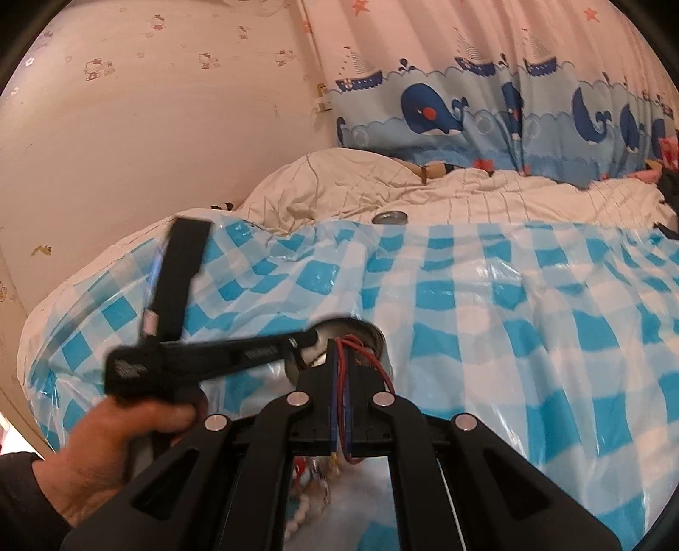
Judging by depth only, is the spot at [542, 326] nearer to the viewer than the spot at [473, 151]? Yes or no?

Yes

Between the spot at [493, 100] and the spot at [253, 382], which is at greater depth?

spot at [493, 100]

How far back from the lens is the spot at [553, 286], in inches? Leave out the unit.

10.7

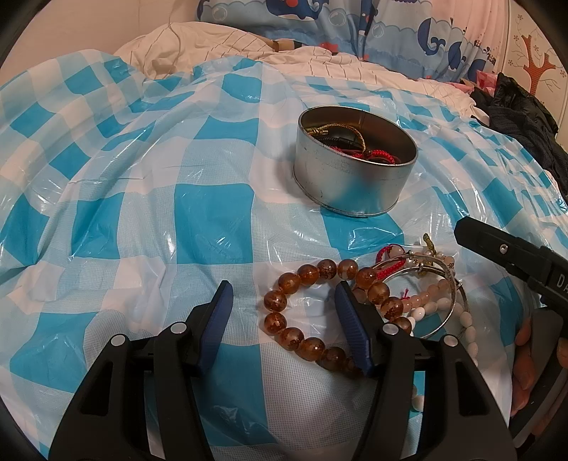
Judging by depth only, is the spot at [256, 233] nearer to the viewer than the spot at [437, 146]? Yes or no?

Yes

Between the spot at [308, 316] and the spot at [162, 92], which is at greater depth?

spot at [162, 92]

How far back from the lens is the spot at [421, 297], in inches? Leave out the unit.

4.1

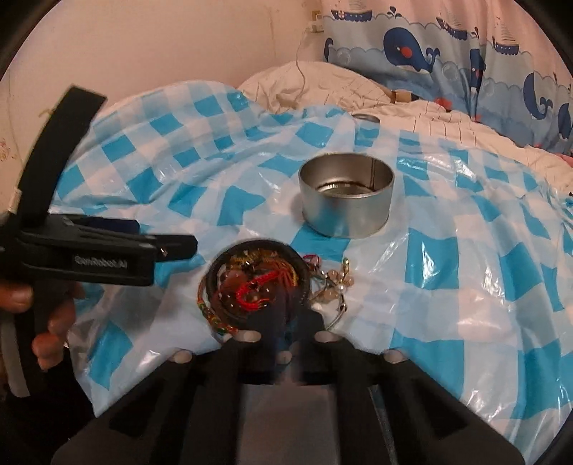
Judging by depth only, is the spot at [192, 71] nearer to the viewer than the spot at [309, 72]? Yes or no?

Yes

Between the spot at [330, 297] and the spot at [278, 139], which is at greater depth?

spot at [278, 139]

How far back from the lens is the spot at [230, 328], in inches? Leave out the unit.

5.0

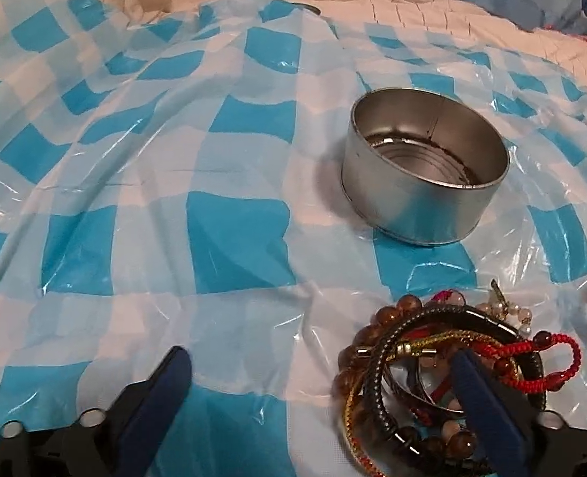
Judging by depth only, is the spot at [110, 384] nearer to the viewer than the spot at [145, 258]? Yes or no?

Yes

Between the spot at [308, 129] and the spot at [276, 476], which is at greater depth?

spot at [308, 129]

How far back from the lens is the spot at [563, 247], in inches? Leave out the unit.

6.6

